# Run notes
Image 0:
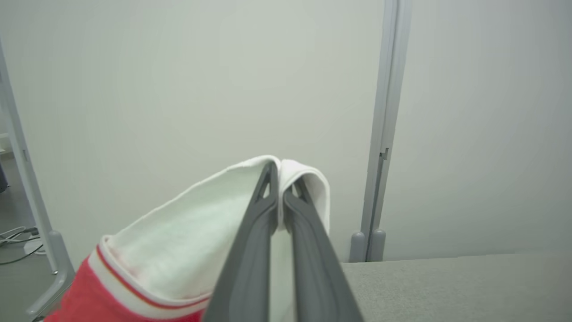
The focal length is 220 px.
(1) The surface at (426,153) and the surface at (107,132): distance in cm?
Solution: 89.8 cm
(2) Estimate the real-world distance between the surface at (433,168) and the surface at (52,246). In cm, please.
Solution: 127.1 cm
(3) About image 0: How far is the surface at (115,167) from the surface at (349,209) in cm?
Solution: 69.2 cm
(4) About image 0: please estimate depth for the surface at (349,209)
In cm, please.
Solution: 66.3 cm
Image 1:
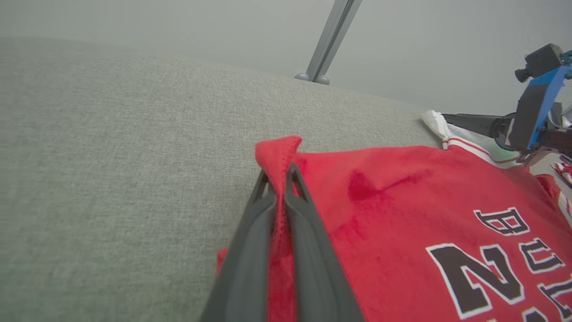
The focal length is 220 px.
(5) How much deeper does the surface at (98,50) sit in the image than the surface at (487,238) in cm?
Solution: 5.1 cm
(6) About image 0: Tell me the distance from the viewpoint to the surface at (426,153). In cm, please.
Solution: 63.3 cm
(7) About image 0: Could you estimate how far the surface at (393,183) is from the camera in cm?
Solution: 65.7 cm
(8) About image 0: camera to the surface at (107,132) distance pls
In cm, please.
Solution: 59.5 cm
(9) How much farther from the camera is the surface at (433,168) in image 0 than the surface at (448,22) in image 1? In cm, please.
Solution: 8.8 cm
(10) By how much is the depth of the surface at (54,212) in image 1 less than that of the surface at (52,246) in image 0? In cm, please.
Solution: 60.7 cm
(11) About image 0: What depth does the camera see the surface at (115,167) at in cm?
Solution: 62.2 cm
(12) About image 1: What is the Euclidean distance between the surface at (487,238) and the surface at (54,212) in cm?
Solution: 30.3 cm
